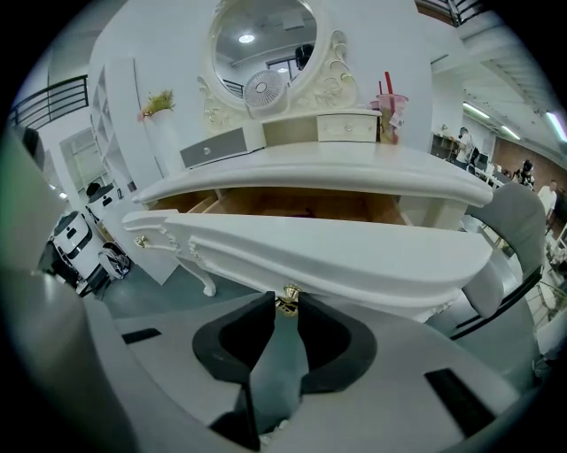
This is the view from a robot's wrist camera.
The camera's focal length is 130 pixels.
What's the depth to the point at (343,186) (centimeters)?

Around 13.3 centimeters.

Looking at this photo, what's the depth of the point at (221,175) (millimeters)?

That's 193 millimeters.

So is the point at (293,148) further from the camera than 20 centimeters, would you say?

Yes.

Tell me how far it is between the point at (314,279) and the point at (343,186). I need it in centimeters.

Approximately 10.0 centimeters.

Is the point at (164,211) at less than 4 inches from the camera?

No.

